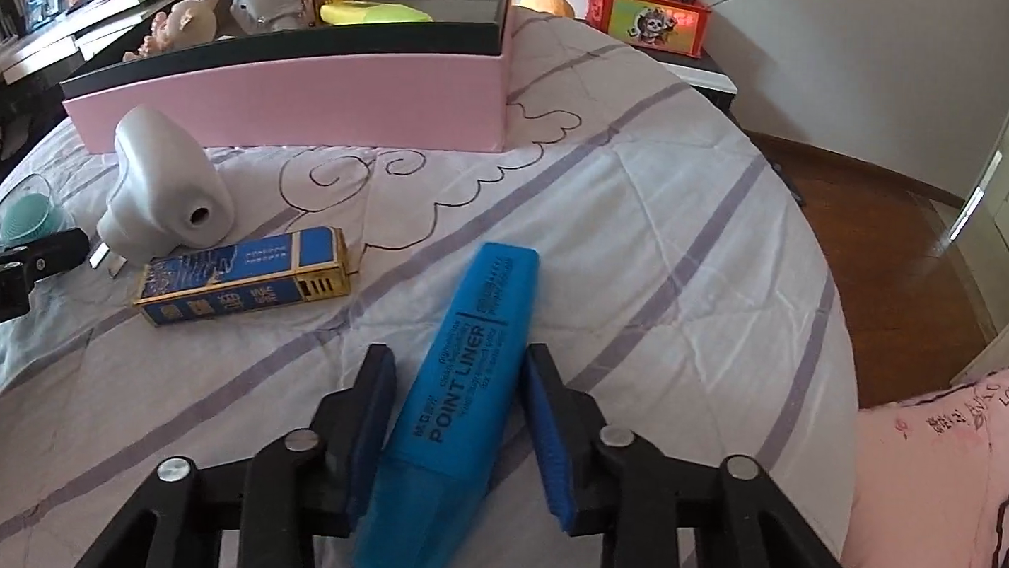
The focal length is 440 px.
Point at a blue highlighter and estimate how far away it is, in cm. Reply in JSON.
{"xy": [436, 462], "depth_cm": 8.9}
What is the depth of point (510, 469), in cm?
9.8
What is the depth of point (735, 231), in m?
0.148
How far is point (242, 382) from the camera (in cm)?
11.7
